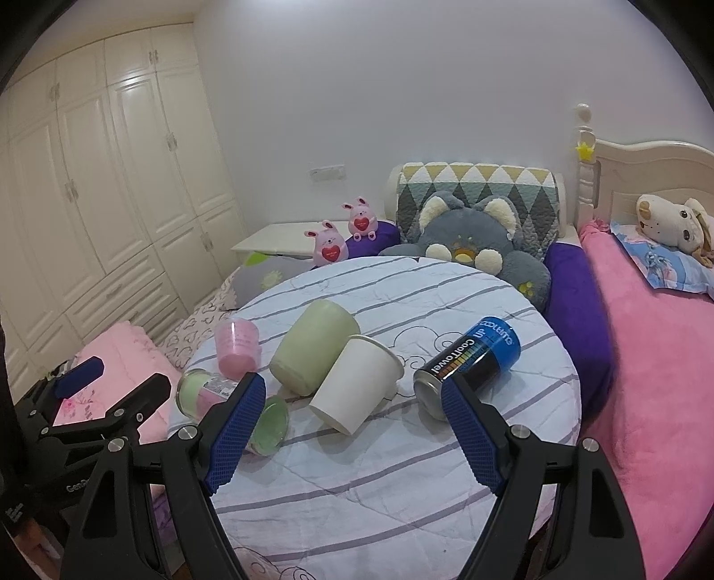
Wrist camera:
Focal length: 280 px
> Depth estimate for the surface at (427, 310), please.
about 398 mm
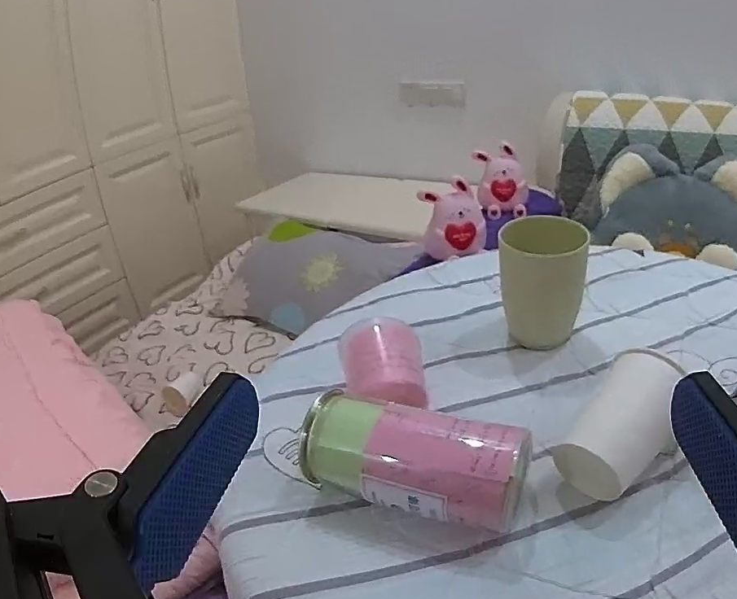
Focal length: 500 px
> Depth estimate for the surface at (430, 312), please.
about 515 mm
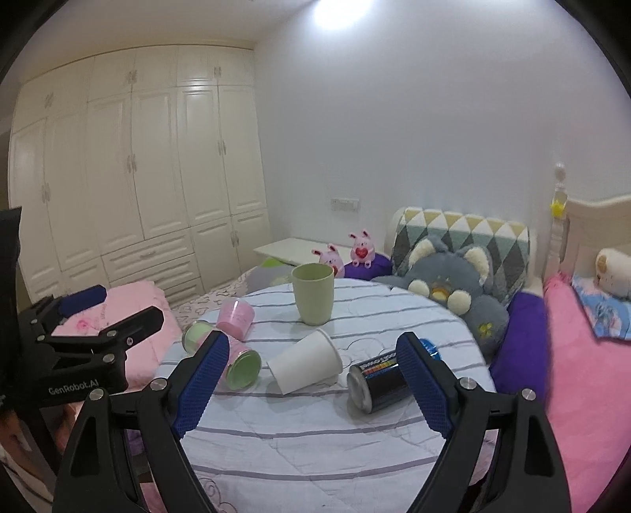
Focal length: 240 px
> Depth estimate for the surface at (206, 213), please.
about 1919 mm
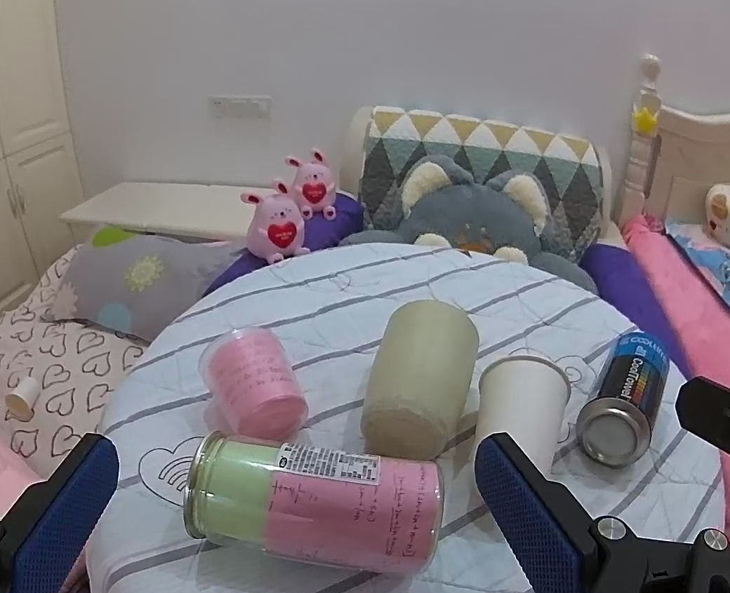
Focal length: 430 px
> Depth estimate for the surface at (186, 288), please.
about 1024 mm
